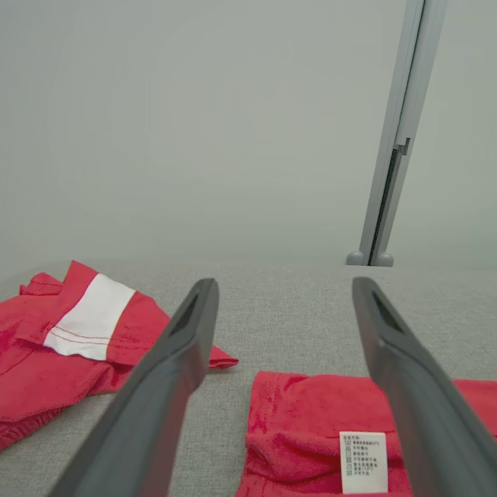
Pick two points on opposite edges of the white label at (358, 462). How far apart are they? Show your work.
Actual size ≈ 2.6 cm
Endpoints: (341, 463), (386, 461)
Size in pixels = √((386 - 341)² + (463 - 461)²) = 45 px
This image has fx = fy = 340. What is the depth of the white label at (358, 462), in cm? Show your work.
Depth = focal length · actual size / size in pixels = 340 · 2.6 / 45 = 19.6 cm
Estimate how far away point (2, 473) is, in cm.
19.0
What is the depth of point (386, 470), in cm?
18.6
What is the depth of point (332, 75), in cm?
63.2
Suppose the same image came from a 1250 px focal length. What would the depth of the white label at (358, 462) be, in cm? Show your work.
Depth = focal length · actual size / size in pixels = 1250 · 2.6 / 45 = 72.2 cm
